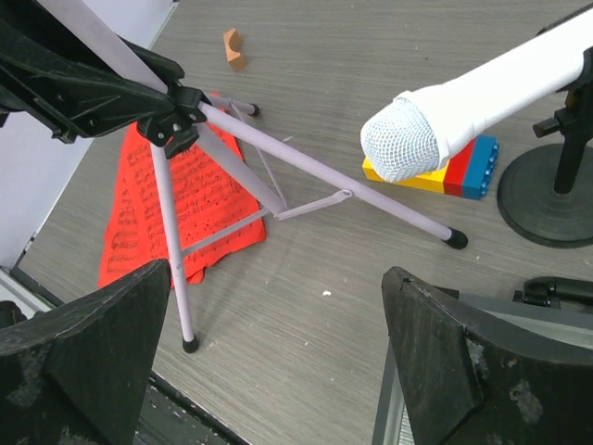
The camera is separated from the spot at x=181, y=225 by 60.7 cm.
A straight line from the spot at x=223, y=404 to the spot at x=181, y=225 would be 26.6 cm long.
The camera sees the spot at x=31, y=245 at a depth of 74.1 cm.
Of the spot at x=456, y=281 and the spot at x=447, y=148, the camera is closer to the spot at x=447, y=148.
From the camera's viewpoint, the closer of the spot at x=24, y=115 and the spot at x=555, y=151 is the spot at x=555, y=151.
